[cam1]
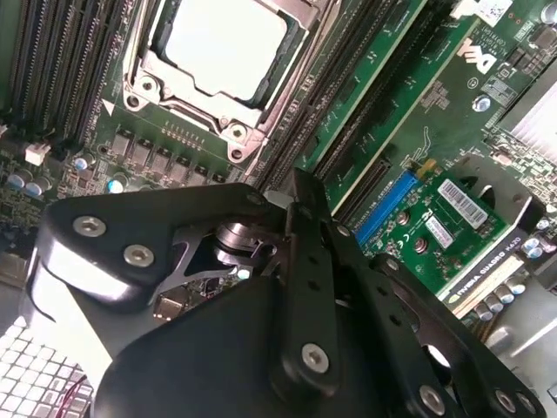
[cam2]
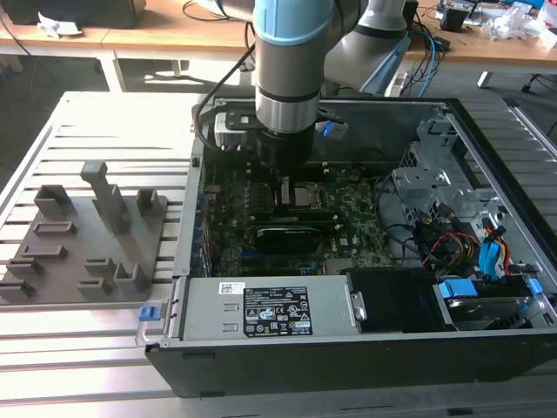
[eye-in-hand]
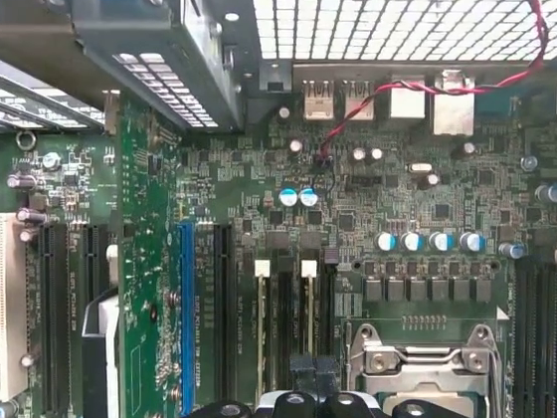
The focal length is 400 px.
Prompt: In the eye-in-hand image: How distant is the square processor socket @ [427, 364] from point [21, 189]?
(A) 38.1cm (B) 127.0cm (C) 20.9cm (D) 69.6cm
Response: (C) 20.9cm

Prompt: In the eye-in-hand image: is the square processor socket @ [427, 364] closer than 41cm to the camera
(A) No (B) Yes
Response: (B) Yes

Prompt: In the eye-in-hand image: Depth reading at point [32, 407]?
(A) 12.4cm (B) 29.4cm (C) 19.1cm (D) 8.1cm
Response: (C) 19.1cm

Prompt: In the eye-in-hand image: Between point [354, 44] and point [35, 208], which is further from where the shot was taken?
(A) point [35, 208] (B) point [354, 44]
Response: (A) point [35, 208]

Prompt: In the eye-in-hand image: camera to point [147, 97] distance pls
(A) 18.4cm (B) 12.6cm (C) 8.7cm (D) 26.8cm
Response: (B) 12.6cm

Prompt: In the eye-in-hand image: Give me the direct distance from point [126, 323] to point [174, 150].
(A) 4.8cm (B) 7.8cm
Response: (B) 7.8cm

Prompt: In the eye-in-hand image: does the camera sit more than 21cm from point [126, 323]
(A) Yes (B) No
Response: (B) No

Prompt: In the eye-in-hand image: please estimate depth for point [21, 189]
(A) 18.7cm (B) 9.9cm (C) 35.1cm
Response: (A) 18.7cm

